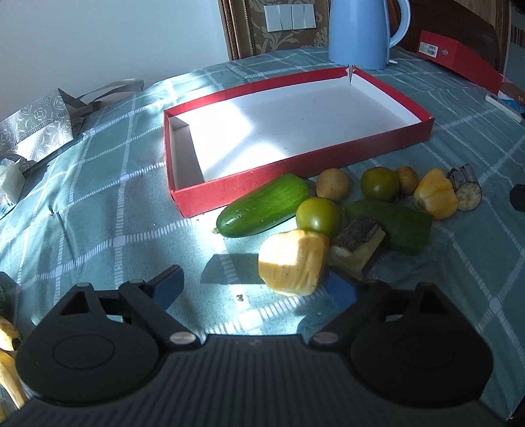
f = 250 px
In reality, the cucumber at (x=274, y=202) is 31 millimeters wide.
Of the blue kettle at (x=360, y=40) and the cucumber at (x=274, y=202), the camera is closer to the cucumber.
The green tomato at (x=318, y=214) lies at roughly 164 millimeters from the camera.
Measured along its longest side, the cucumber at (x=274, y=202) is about 77 millimeters.
